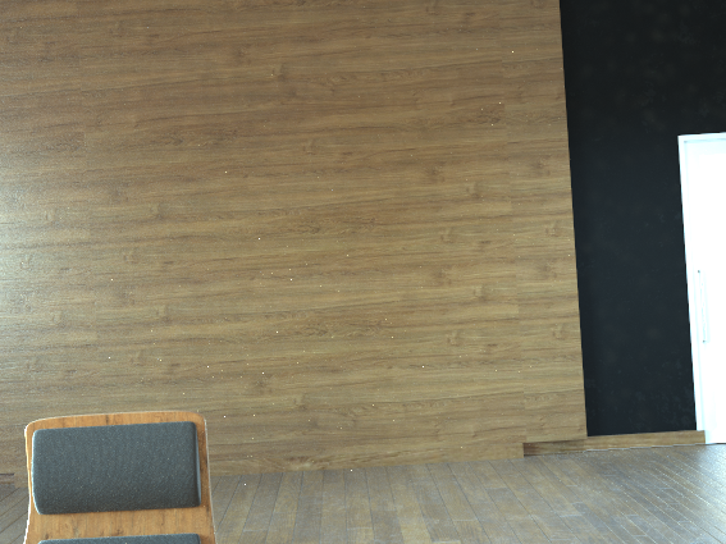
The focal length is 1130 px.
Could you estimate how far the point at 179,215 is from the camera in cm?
786

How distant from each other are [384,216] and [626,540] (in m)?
3.10

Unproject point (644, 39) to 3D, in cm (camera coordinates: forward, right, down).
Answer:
(803, 197, -163)

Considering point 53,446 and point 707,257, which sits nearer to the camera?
point 53,446

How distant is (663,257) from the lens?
317 inches

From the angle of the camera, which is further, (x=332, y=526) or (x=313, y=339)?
(x=313, y=339)

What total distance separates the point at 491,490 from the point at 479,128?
2534 mm

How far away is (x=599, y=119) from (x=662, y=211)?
0.78 metres

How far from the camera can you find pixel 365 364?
311 inches

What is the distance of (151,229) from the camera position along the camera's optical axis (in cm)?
785

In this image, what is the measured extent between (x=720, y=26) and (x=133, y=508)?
6.74m

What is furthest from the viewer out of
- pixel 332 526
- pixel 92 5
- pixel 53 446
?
pixel 92 5

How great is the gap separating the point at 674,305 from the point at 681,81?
61.8 inches

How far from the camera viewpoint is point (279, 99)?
787 cm

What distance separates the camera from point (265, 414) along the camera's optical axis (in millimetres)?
7882

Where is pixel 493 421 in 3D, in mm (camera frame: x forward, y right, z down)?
(7921, 902, 1038)

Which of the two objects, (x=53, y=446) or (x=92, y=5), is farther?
(x=92, y=5)

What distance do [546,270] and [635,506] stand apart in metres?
2.11

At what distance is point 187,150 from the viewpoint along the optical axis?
786 cm

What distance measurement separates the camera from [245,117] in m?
7.86

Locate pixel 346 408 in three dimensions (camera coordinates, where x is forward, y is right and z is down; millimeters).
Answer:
(7895, -118, 952)

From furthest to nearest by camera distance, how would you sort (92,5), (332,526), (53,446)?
(92,5)
(332,526)
(53,446)

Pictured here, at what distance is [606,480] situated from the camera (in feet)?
22.9
